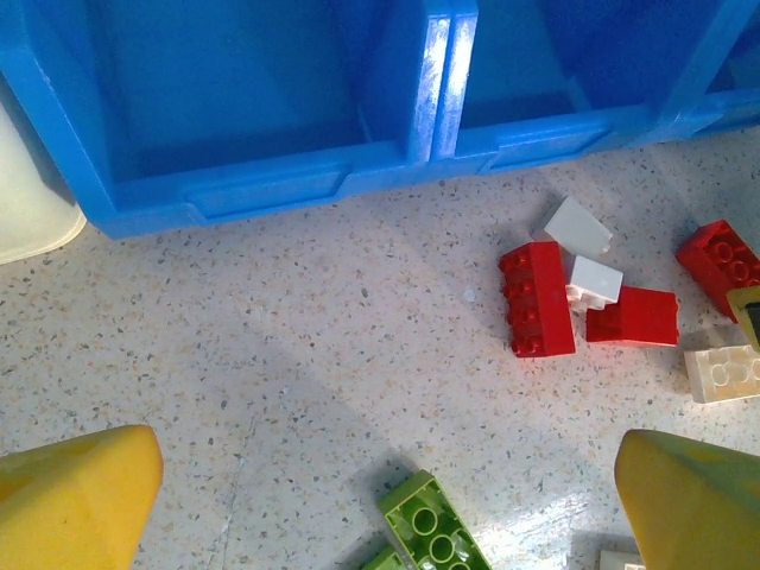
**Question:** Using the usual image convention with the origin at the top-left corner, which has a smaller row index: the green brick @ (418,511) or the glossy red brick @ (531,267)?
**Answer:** the glossy red brick

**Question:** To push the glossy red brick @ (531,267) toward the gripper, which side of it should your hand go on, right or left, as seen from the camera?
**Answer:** right

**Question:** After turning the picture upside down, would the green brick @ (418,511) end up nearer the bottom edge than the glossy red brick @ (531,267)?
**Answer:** no

